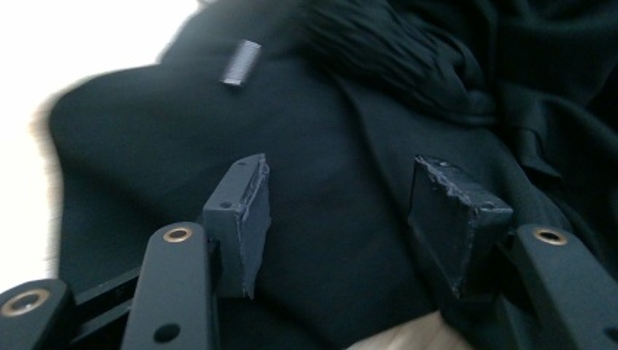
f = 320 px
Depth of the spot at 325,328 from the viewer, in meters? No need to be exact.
0.13 m
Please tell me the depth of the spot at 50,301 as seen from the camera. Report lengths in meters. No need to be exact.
0.05 m
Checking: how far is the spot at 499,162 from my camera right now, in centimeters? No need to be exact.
18 cm
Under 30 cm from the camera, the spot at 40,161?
yes
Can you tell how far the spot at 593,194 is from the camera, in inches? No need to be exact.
7 in
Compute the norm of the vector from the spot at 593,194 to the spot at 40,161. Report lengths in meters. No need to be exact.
0.27 m
